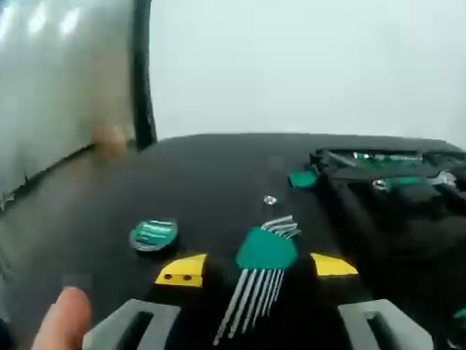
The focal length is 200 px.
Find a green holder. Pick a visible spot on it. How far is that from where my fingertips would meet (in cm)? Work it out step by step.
Where the fingertips would meet: at (254, 245), depth ≈ 12.4 cm
Green holder: at (263, 258), depth ≈ 16.0 cm
Ahead = object depth - fingertip depth = 16.0 - 12.4 = 3.6 cm
Right of the fingertips ≈ 0.8 cm
Down from the fingertips ≈ 2.7 cm
Distance = sqrt(ahead^2 + right^2 + down^2) = sqrt(3.6^2 + 0.8^2 + 2.7^2) = 4.6 cm
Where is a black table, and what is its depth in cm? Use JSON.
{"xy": [199, 180], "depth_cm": 30.4}
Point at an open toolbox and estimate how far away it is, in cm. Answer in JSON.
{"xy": [411, 198], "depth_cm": 18.1}
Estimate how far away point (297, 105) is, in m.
0.588
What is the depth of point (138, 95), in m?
0.551
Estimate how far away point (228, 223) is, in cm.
20.6
